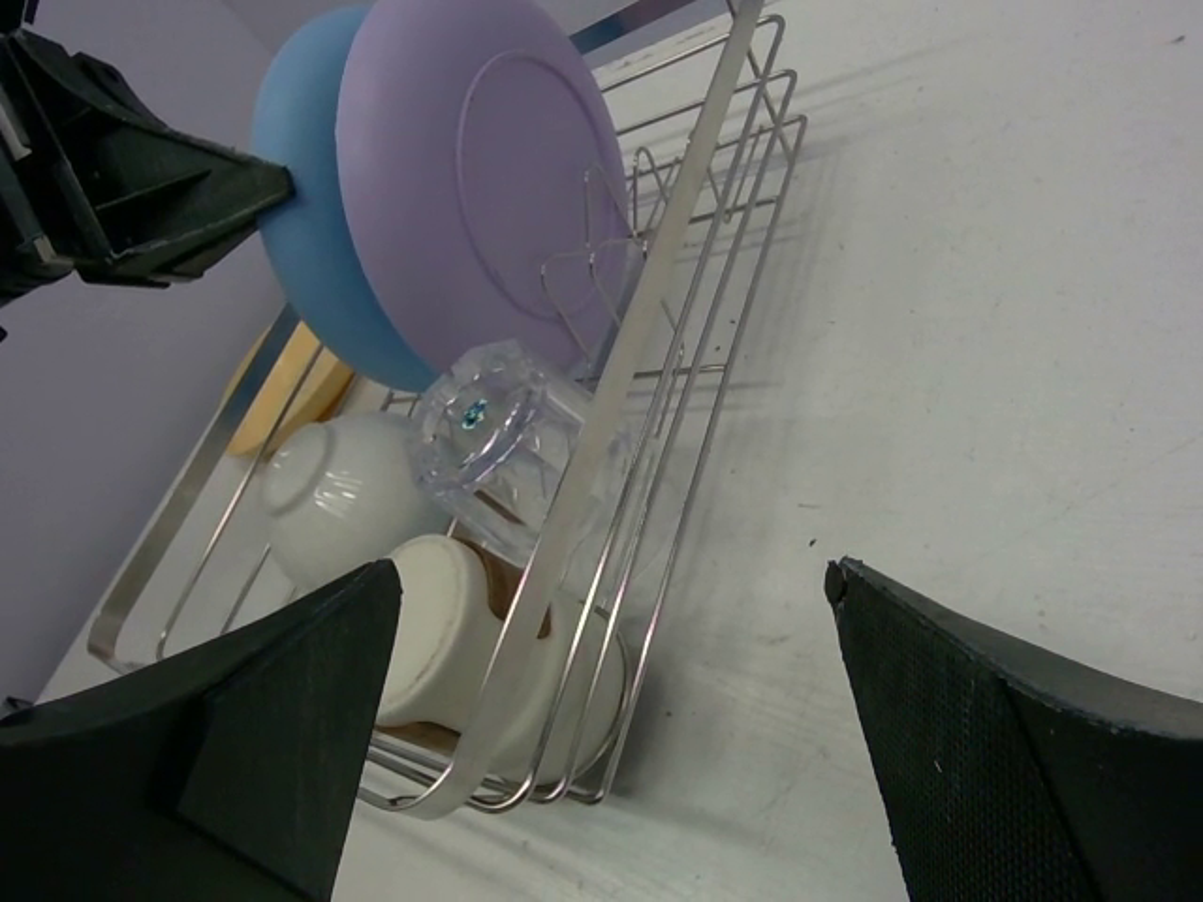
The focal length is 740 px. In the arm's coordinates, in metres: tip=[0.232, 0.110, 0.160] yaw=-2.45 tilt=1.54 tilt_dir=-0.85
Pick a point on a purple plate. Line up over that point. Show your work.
Purple plate: pixel (474, 117)
Spot straight below the gripper: (872, 740)
Offset right in the picture ≈ -0.066 m
Offset up in the picture ≈ 0.228 m
Picture right, in the arm's axes = (cos(yaw), sin(yaw)) = (cos(-2.45), sin(-2.45)) = (-0.770, -0.638)
Picture up, in the arm's axes = (-sin(yaw), cos(yaw)) = (0.638, -0.770)
Move = offset right · picture right + offset up · picture up = -0.066 · (-0.770, -0.638) + 0.228 · (0.638, -0.770) = (0.196, -0.133) m
New position = tip + move = (0.232, 0.110) + (0.196, -0.133) = (0.428, -0.023) m
Distance to move = √(0.196² + (-0.133)²) = 0.237 m
Lined up to begin with (within 0.02 m)? 0.237 ≥ 0.02, so no
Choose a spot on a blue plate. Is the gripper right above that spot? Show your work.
Blue plate: pixel (307, 235)
Spot straight below the gripper: (872, 740)
Offset right in the picture ≈ -0.148 m
Offset up in the picture ≈ 0.196 m
Picture right, in the arm's axes = (cos(yaw), sin(yaw)) = (cos(-2.45), sin(-2.45)) = (-0.770, -0.638)
Picture up, in the arm's axes = (-sin(yaw), cos(yaw)) = (0.638, -0.770)
Move = offset right · picture right + offset up · picture up = -0.148 · (-0.770, -0.638) + 0.196 · (0.638, -0.770) = (0.239, -0.056) m
New position = tip + move = (0.232, 0.110) + (0.239, -0.056) = (0.471, 0.054) m
Distance to move = √(0.239² + (-0.056)²) = 0.245 m
Lined up (within 0.02 m)? 0.245 ≥ 0.02, so no
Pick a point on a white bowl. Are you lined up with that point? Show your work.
White bowl: pixel (344, 502)
Spot straight below the gripper: (872, 740)
Offset right in the picture ≈ -0.214 m
Offset up in the picture ≈ 0.133 m
Picture right, in the arm's axes = (cos(yaw), sin(yaw)) = (cos(-2.45), sin(-2.45)) = (-0.770, -0.638)
Picture up, in the arm's axes = (-sin(yaw), cos(yaw)) = (0.638, -0.770)
Move = offset right · picture right + offset up · picture up = -0.214 · (-0.770, -0.638) + 0.133 · (0.638, -0.770) = (0.250, 0.034) m
New position = tip + move = (0.232, 0.110) + (0.250, 0.034) = (0.482, 0.144) m
Distance to move = √(0.250² + 0.034²) = 0.252 m
Lined up (within 0.02 m)? 0.252 ≥ 0.02, so no
